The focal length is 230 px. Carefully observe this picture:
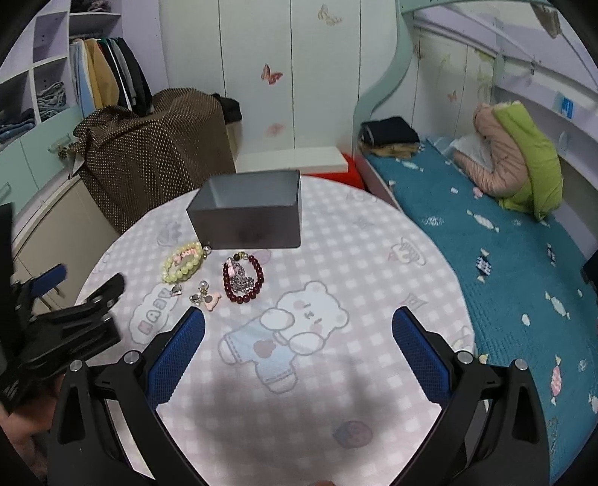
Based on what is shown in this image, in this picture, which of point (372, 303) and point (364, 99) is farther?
point (364, 99)

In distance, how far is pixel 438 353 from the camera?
0.066m

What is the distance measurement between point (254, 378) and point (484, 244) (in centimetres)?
87.8

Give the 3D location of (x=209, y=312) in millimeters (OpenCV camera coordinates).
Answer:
(-101, 78, 239)

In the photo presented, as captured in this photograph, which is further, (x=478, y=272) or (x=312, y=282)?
(x=478, y=272)

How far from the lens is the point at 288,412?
0.160m

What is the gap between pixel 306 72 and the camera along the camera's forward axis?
1067mm

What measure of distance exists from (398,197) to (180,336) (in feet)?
3.197

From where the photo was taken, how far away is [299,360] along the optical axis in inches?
7.75

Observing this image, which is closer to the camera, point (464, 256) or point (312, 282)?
point (312, 282)

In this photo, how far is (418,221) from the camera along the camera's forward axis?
0.765 m

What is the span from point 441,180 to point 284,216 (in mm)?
1062

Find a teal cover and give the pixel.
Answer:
(505, 262)

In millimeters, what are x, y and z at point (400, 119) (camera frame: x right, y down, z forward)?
(597, -731, 1136)

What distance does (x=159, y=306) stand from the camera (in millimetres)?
244

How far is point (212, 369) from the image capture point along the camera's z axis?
19.0 centimetres

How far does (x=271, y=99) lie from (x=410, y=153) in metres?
0.862

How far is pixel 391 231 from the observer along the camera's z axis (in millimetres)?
319
